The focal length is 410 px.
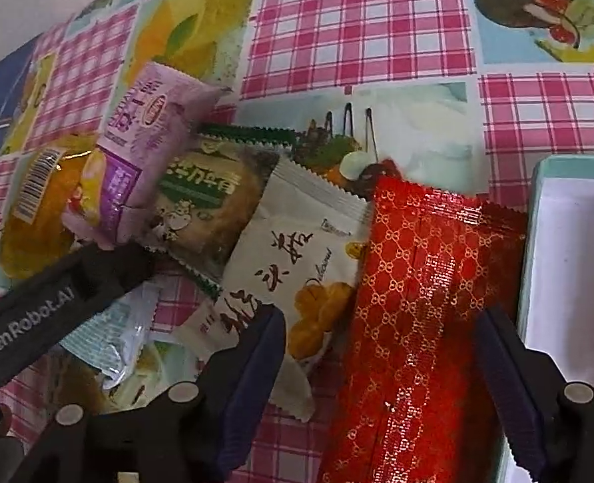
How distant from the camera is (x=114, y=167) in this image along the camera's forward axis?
0.179 meters

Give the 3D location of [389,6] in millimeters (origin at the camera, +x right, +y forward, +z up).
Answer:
(44, 184, 121)

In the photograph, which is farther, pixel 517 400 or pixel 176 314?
pixel 176 314

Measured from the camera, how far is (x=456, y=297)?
0.125m

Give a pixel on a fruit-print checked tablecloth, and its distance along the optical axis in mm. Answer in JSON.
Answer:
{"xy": [355, 2], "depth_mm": 193}

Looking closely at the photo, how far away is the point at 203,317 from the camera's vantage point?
158 millimetres

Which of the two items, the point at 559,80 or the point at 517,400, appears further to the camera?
the point at 559,80

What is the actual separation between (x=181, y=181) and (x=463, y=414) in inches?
5.61

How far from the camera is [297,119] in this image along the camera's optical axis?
18.8 centimetres

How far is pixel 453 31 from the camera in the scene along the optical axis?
16.7 cm

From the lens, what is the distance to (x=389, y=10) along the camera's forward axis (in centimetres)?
18.4

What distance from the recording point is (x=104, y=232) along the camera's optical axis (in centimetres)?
18.4

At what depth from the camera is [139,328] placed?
175mm

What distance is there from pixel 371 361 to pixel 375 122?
10.2 centimetres

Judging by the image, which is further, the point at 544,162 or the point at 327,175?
the point at 327,175

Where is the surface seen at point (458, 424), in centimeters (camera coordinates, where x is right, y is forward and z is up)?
(4.8, 11.4, -5.9)

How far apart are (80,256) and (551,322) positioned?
166 mm

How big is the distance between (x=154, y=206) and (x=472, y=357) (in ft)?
0.462
